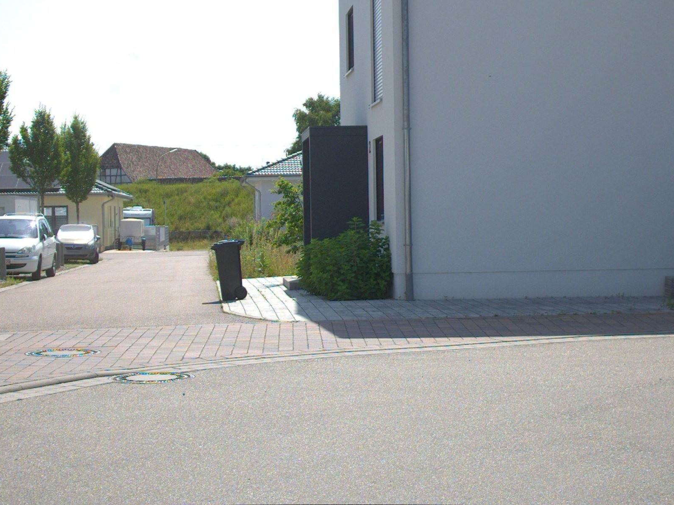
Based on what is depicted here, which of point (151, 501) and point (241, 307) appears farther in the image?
point (241, 307)

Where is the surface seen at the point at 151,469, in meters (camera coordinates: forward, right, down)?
(8.70, -1.12, 1.30)

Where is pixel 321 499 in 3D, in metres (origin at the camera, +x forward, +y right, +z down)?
(7.79, -0.09, 1.32)

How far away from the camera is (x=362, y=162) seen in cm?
2488

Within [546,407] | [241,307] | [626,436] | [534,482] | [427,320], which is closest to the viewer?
[534,482]

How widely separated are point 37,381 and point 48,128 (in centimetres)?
3770

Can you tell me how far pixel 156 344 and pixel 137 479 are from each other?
7.46 metres

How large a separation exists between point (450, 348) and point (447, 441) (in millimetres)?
5943

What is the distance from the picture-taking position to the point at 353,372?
13652mm

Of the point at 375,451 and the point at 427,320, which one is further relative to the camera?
the point at 427,320

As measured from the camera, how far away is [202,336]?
16.8m

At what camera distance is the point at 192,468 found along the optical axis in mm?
8733

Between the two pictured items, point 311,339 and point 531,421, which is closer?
point 531,421

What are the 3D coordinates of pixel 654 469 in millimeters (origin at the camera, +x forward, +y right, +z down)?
(8844, 1946, 1321)

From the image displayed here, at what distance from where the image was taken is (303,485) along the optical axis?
327 inches

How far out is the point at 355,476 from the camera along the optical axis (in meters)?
8.49

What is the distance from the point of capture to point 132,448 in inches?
372

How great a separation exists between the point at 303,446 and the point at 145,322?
941cm

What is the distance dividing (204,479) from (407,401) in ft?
11.8

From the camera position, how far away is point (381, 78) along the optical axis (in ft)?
80.9

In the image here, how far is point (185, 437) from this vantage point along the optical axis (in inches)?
391

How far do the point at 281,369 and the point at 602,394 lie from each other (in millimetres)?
3223

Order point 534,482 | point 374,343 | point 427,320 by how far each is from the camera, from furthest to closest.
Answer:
1. point 427,320
2. point 374,343
3. point 534,482
